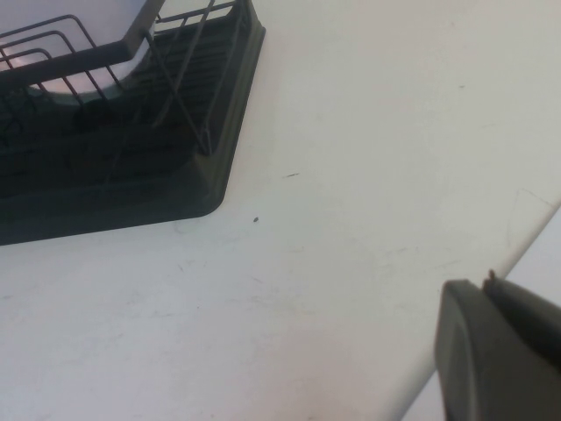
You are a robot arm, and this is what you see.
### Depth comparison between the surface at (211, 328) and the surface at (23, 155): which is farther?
surface at (23, 155)

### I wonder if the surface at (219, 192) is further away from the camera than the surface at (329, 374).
Yep

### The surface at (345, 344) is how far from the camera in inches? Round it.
10

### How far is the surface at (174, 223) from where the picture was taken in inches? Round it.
14

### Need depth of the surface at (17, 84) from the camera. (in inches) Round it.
14

